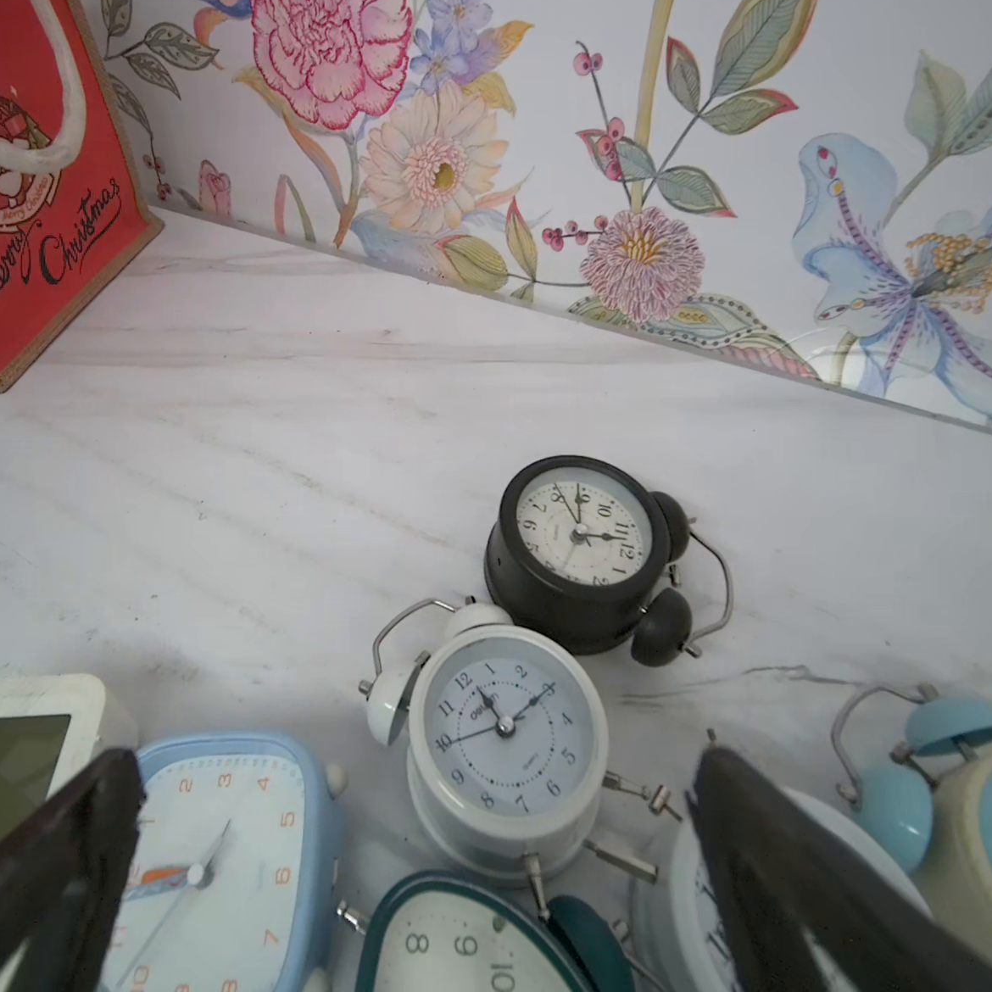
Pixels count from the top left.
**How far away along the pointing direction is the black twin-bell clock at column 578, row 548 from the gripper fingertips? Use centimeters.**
16.7 centimeters

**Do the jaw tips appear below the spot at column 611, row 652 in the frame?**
yes

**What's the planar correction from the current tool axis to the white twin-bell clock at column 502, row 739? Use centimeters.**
3.3 centimeters to the right, then 10.0 centimeters down

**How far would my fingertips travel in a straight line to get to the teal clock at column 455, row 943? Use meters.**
0.128 meters

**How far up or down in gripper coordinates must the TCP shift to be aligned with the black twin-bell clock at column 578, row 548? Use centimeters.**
7.0 centimeters down

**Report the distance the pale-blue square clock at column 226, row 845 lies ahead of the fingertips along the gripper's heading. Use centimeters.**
6.5 centimeters

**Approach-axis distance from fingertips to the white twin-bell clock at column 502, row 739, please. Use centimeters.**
9.0 centimeters

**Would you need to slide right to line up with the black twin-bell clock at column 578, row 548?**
yes

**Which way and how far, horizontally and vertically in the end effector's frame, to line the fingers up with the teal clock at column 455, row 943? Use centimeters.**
1.2 centimeters to the right, then 12.2 centimeters down

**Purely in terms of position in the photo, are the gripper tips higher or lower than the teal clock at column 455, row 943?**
higher

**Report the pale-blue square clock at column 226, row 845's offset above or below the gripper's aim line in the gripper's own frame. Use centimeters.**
12.3 centimeters down

